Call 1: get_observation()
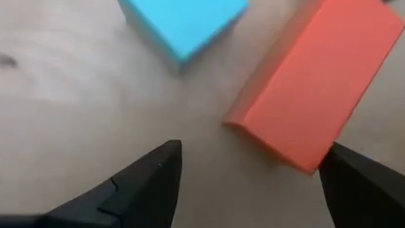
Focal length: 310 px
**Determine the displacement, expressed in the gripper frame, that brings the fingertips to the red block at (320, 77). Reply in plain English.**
Looks like 2.0 centimeters right, 2.8 centimeters up and 0.5 centimeters back.

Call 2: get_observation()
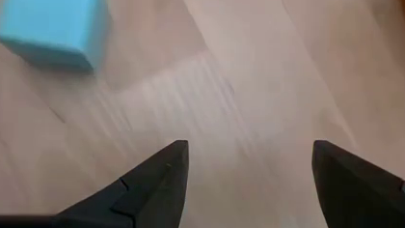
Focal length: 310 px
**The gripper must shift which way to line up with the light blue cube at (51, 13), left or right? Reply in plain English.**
I'm going with left.

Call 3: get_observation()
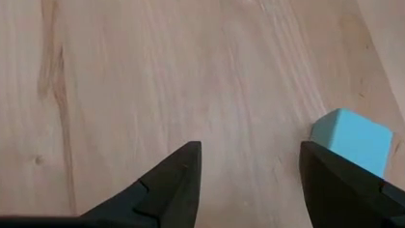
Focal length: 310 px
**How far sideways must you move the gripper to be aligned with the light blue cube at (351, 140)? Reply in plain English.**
5.1 centimeters right, approximately.

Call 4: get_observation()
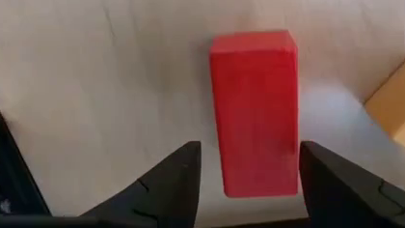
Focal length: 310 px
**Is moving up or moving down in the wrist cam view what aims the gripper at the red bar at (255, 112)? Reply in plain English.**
Should be up.

